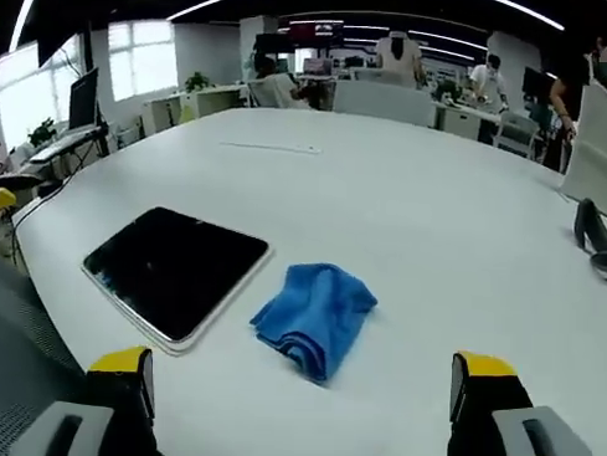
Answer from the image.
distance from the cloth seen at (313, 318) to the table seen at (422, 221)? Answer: 243 millimeters
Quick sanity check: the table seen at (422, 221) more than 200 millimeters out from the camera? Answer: Yes
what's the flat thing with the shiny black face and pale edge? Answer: a tablet
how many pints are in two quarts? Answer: four pints
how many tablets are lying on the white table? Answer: there's just one tablet on the table.
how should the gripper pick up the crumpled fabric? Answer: pinch a raised fold gently from above and lift it straight up.
